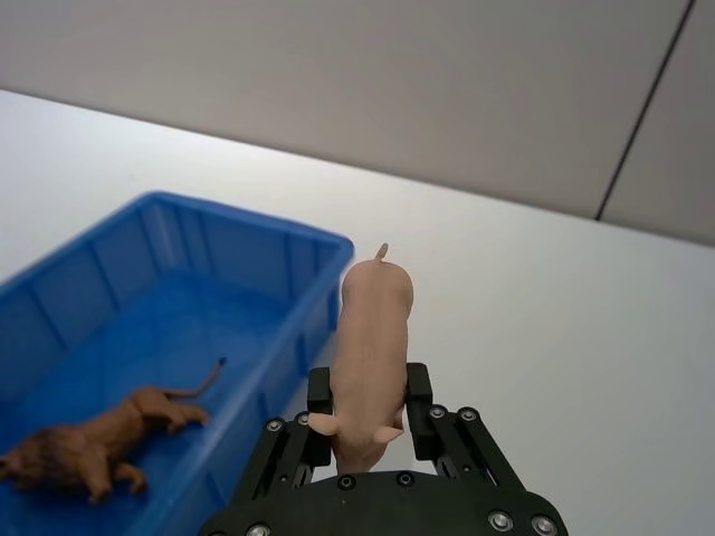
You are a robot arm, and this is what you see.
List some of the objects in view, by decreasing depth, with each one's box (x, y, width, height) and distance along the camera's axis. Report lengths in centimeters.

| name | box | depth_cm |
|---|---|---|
| blue plastic bin | [0, 193, 353, 343] | 35.8 |
| brown toy lion | [0, 358, 226, 146] | 21.7 |

